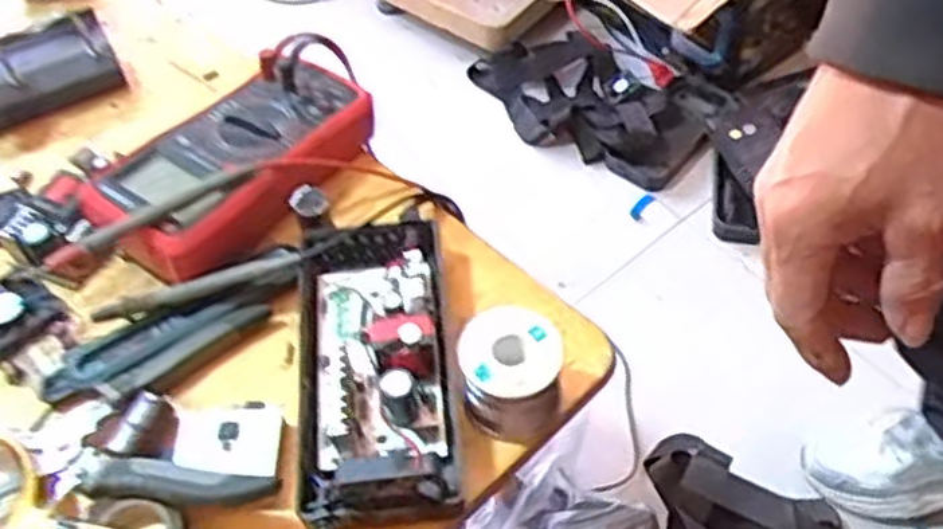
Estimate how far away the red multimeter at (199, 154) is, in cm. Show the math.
Endpoints: (119, 246), (366, 91)
Physical size ≈ 18.5 cm
Size in pixels = sqrt((366 - 119)^2 + (246 - 91)^2) = 292 px
Focal length ≈ 920 px
Depth = focal length * physical size / size in pixels = 920 * 18.5 / 292 = 58.3 cm
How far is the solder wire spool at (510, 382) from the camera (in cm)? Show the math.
Endpoints: (510, 304), (510, 442)
Physical size ≈ 7.3 cm
Size in pixels = 442 - 304 = 138 px
Depth = focal length * physical size / size in pixels = 920 * 7.3 / 138 = 48.7 cm
